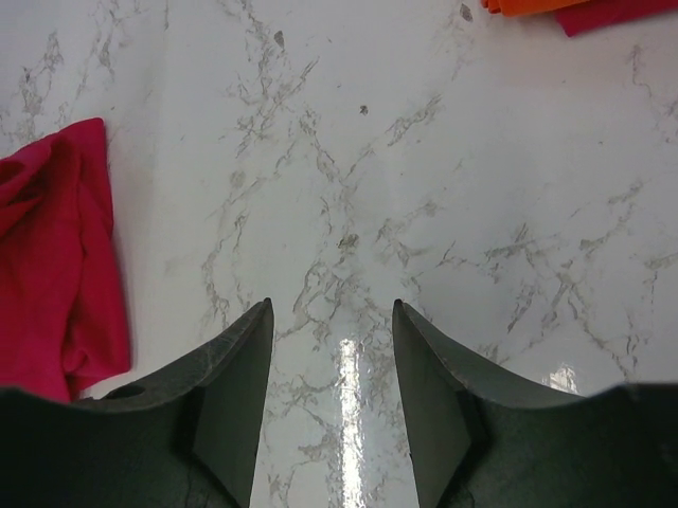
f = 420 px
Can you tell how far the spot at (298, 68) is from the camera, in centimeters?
The camera is 28.1 centimeters from the spot at (298, 68).

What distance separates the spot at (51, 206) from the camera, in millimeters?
Looks like 311 millimeters.

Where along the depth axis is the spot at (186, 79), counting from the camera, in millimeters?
I'd say 323 millimeters.

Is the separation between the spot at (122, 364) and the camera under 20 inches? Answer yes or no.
yes

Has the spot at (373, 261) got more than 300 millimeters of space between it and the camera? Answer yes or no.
no

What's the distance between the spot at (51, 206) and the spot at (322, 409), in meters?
Somewhere around 0.255 meters.

